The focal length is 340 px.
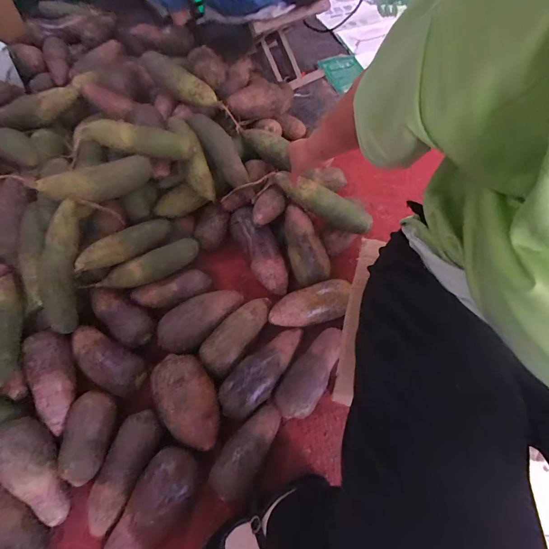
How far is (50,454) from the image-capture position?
1.665ft

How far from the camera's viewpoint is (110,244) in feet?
1.970

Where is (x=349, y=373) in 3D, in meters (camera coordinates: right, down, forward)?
(0.095, 0.125, 0.426)

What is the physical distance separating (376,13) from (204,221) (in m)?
1.214

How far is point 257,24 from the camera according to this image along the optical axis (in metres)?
0.859

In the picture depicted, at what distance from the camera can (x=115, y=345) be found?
0.587m

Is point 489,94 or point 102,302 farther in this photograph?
point 102,302

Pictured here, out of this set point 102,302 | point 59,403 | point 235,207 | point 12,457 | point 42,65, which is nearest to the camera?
point 12,457

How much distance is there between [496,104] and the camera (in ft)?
0.513

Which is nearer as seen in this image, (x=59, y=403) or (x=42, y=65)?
(x=59, y=403)

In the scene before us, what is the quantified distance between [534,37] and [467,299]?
20.0 centimetres

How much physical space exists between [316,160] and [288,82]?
61.9 centimetres

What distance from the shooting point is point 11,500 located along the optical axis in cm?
49.9

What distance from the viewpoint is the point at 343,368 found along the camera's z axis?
0.430 meters

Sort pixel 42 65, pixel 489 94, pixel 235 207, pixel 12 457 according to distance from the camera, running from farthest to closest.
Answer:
pixel 42 65 > pixel 235 207 > pixel 12 457 > pixel 489 94

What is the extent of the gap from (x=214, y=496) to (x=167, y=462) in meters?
0.085

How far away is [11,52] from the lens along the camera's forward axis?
907 mm

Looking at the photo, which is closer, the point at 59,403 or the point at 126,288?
the point at 59,403

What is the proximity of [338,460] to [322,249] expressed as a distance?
0.376m

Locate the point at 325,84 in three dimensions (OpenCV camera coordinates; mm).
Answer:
(162, -601, 1065)

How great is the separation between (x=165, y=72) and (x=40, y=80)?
51.7cm

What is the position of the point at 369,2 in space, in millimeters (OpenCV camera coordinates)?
(382, -1089, 1345)

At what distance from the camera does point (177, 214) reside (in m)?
0.723
